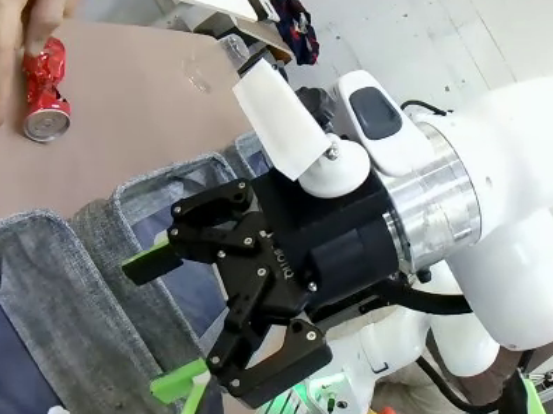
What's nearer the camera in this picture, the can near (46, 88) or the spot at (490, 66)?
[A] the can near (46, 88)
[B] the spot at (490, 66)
A
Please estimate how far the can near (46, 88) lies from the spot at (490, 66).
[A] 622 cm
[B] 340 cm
B
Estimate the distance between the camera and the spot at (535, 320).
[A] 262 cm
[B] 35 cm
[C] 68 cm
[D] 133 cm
B
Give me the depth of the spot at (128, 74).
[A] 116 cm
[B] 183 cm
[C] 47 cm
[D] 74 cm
D
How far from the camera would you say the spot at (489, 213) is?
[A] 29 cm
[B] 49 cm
A
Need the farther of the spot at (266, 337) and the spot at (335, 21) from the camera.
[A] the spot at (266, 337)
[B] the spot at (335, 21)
B
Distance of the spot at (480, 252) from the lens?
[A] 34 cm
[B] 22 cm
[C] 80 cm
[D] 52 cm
A
